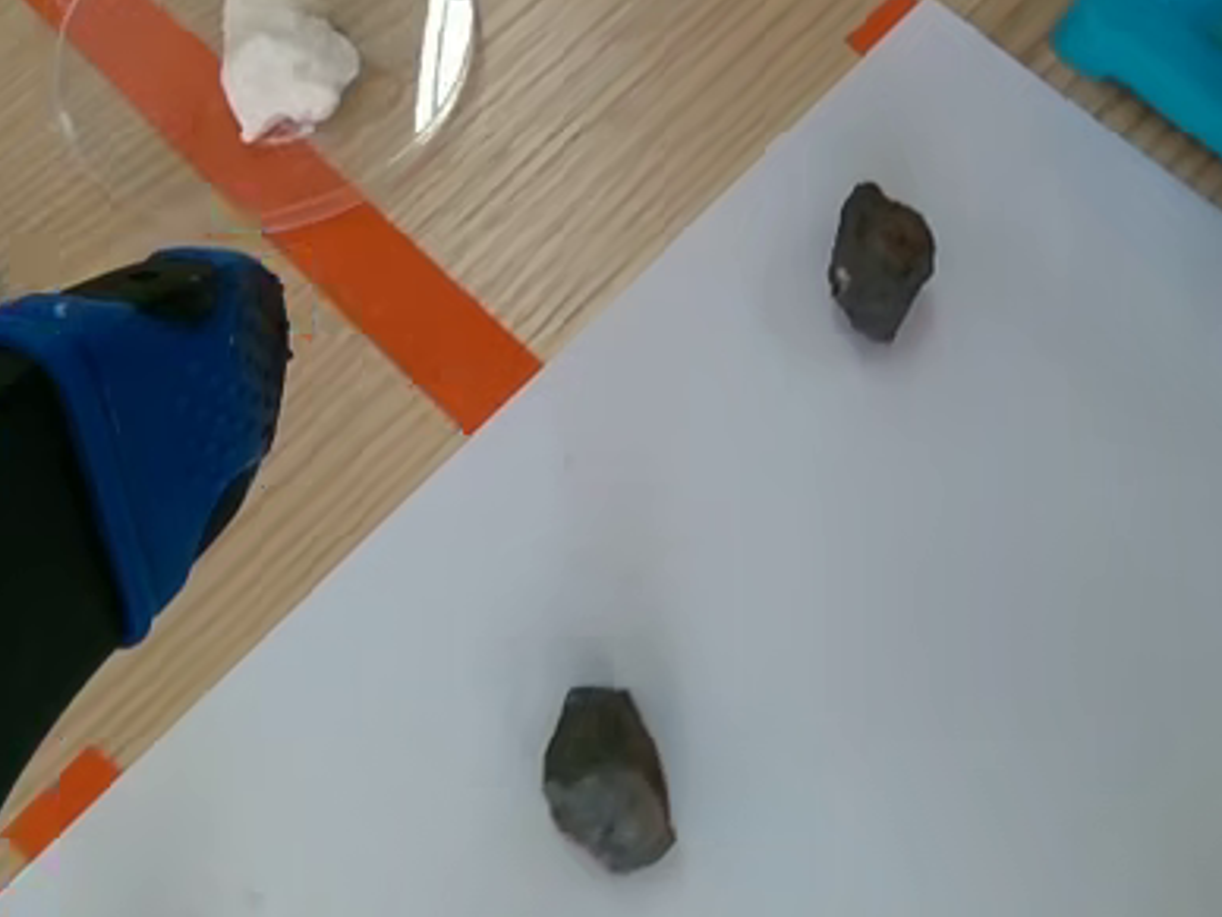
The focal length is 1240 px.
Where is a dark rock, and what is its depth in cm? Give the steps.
Pixel: (606, 773)
Edge pixels: (579, 687), (625, 870)
Apparent span = √((625 − 579)² + (870 − 687)²) = 189 px
Real span ≈ 2.9 cm
Depth = focal length × real span ÷ apparent span = 1240 × 2.9 ÷ 189 = 19.0 cm
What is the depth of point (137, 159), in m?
0.258
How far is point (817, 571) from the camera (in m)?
0.224
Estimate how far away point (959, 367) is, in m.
0.240
